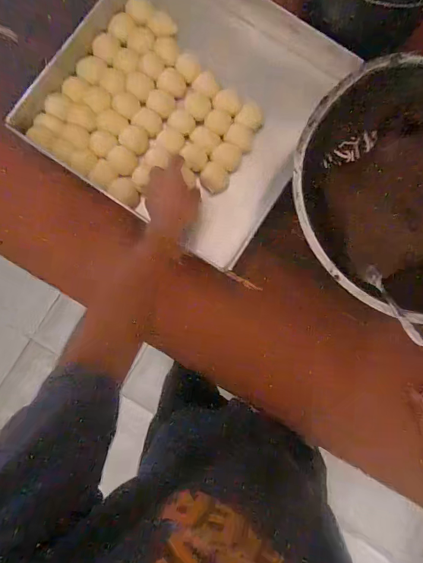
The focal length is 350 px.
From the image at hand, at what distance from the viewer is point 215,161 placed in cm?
58.0

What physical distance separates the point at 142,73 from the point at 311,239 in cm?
40.6

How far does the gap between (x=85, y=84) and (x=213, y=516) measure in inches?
24.31

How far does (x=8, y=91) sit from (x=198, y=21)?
1.169 feet

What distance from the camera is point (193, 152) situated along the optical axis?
57.9 centimetres

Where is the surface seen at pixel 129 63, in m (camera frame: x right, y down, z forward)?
(-0.139, -0.368, 0.584)

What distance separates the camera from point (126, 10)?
1.924 feet

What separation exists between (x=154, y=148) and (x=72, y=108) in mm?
144

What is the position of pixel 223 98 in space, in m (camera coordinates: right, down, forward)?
(0.021, -0.314, 0.589)

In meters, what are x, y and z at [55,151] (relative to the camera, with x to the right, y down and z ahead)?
(-0.244, -0.204, 0.554)

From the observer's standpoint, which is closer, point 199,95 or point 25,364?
point 25,364

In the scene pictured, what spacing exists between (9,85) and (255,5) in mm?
457

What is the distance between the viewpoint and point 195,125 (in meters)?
0.590

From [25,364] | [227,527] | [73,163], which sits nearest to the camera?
[227,527]

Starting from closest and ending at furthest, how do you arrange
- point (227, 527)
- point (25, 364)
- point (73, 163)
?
point (227, 527) → point (25, 364) → point (73, 163)

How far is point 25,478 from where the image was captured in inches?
10.42

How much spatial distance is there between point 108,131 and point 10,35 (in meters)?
0.248

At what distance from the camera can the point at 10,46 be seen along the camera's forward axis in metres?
0.606

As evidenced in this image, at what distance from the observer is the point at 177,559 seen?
0.694 ft

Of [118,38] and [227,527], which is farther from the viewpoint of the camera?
[118,38]

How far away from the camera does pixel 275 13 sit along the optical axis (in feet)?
1.988

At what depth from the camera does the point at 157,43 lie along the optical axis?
0.593 meters

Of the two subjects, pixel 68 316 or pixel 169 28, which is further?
pixel 169 28
